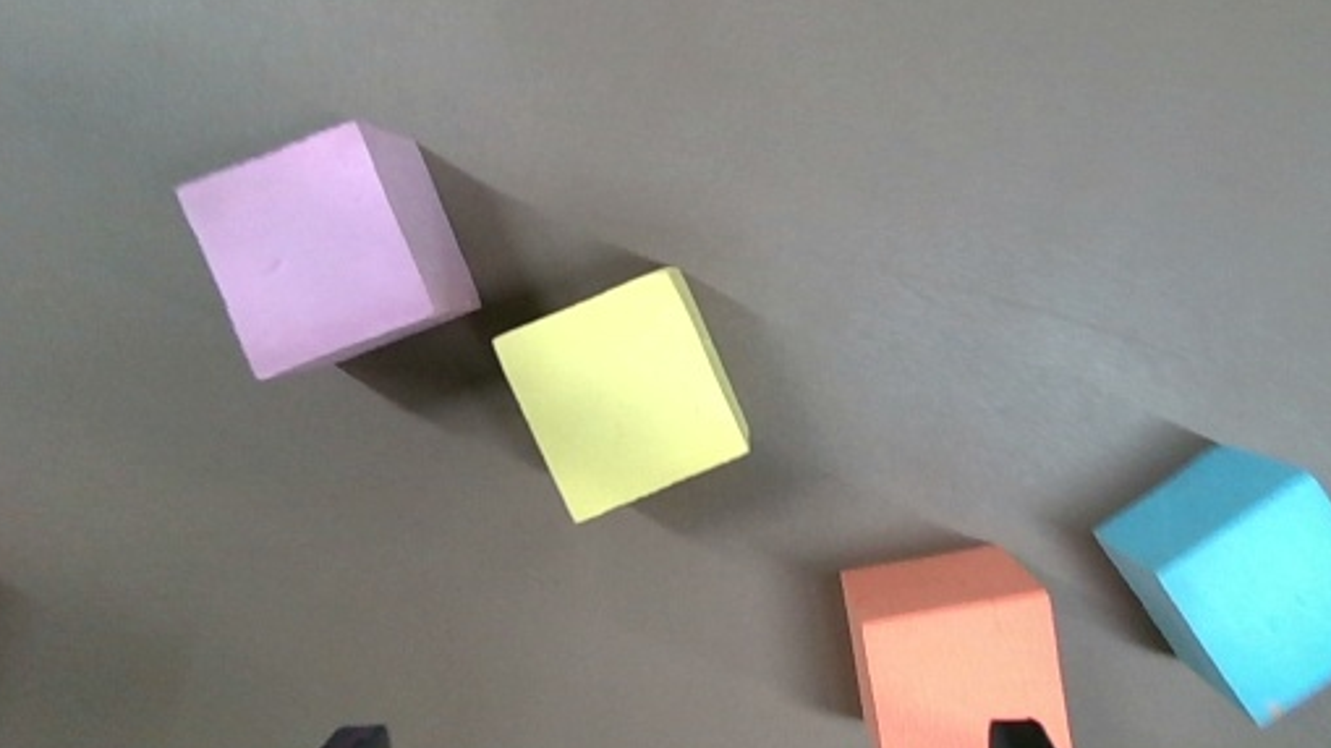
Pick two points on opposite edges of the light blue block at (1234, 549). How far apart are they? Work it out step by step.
Actual size: about 8.2 cm
Endpoints: (1181, 472), (1327, 683)
Size in pixels = sqrt((1327 - 1181)^2 + (683 - 472)^2) = 257 px
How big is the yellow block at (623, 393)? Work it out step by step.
Actual size: about 6.1 cm
Endpoints: (585, 302), (663, 488)
Size in pixels = sqrt((663 - 585)^2 + (488 - 302)^2) = 202 px
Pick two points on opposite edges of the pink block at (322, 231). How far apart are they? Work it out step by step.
Actual size: about 6.5 cm
Endpoints: (290, 146), (367, 349)
Size in pixels = sqrt((367 - 290)^2 + (349 - 146)^2) = 217 px
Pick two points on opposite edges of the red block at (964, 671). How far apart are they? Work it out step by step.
Actual size: about 6.2 cm
Endpoints: (862, 690), (1058, 655)
Size in pixels = sqrt((1058 - 862)^2 + (690 - 655)^2) = 199 px
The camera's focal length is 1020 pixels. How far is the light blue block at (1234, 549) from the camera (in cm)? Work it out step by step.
Depth = focal length * actual size / size in pixels = 1020 * 8.2 / 257 = 32.5 cm
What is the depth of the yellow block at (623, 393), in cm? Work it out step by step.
Depth = focal length * actual size / size in pixels = 1020 * 6.1 / 202 = 30.8 cm
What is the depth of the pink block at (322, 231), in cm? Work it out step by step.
Depth = focal length * actual size / size in pixels = 1020 * 6.5 / 217 = 30.6 cm
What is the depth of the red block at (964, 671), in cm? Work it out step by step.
Depth = focal length * actual size / size in pixels = 1020 * 6.2 / 199 = 31.8 cm
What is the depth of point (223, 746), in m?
0.375
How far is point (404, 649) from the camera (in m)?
0.374
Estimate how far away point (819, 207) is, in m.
0.363
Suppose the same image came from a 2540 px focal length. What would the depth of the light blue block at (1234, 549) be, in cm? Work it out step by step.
Depth = focal length * actual size / size in pixels = 2540 * 8.2 / 257 = 81.0 cm
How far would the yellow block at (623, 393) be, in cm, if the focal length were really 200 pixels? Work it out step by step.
Depth = focal length * actual size / size in pixels = 200 * 6.1 / 202 = 6.0 cm
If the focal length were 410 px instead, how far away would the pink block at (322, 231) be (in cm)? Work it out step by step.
Depth = focal length * actual size / size in pixels = 410 * 6.5 / 217 = 12.3 cm
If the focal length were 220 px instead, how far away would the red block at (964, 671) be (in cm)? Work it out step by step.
Depth = focal length * actual size / size in pixels = 220 * 6.2 / 199 = 6.9 cm
